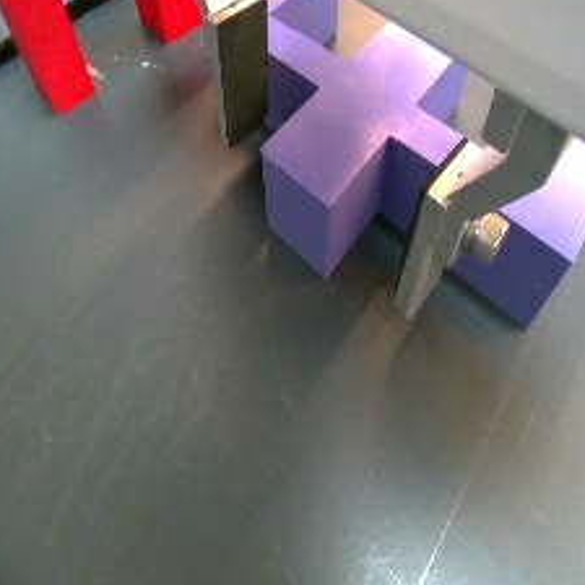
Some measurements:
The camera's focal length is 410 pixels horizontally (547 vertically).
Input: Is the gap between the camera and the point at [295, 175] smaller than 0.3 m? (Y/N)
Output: Y.
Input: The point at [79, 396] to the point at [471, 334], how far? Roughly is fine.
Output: Approximately 0.13 m.
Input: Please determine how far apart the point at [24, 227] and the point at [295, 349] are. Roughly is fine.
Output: Approximately 0.12 m.
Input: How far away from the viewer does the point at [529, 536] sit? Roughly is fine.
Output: Approximately 0.11 m.
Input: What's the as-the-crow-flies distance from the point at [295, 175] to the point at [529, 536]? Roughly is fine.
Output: Approximately 0.10 m.
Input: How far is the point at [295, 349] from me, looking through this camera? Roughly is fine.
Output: Approximately 0.14 m.
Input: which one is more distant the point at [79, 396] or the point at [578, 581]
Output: The point at [79, 396].
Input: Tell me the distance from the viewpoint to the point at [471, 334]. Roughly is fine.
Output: Approximately 0.14 m.
